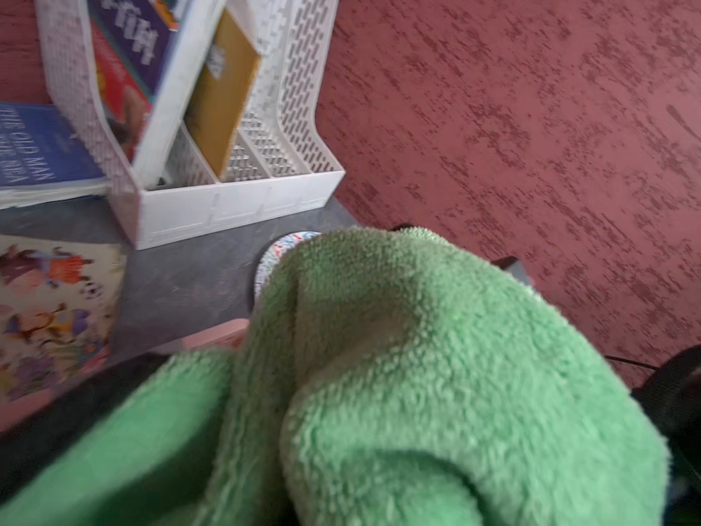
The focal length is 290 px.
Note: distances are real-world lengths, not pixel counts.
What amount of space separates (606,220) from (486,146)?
226 mm

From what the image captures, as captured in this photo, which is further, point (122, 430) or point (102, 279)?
point (102, 279)

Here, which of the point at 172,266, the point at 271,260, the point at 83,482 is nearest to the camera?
the point at 83,482

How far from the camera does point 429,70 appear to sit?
1.686ft

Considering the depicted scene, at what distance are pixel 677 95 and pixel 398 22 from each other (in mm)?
416

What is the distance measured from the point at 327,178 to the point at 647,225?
0.516 metres

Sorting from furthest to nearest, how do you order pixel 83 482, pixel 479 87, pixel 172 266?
pixel 479 87
pixel 172 266
pixel 83 482

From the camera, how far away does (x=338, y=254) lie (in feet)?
0.265

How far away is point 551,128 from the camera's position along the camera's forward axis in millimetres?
465

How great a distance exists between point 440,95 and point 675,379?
0.499 meters

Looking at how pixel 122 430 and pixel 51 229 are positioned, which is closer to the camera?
pixel 122 430

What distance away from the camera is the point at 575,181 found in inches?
18.77

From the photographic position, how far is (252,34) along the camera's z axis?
27.9 centimetres

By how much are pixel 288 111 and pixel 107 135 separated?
1.090ft

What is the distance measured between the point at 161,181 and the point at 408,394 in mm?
461

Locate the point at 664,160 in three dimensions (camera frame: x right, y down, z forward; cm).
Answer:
(45.4, -13.8, 41.6)

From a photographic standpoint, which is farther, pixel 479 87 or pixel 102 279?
pixel 479 87

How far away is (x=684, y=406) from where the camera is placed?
147 mm

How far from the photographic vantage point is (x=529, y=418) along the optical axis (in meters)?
0.052

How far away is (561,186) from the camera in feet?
1.604

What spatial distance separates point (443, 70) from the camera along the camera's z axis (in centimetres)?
50.3

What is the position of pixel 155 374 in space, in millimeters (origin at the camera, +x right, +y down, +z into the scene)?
(-45, 24, 69)

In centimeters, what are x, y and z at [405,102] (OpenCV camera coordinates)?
(10.6, -28.4, 55.5)
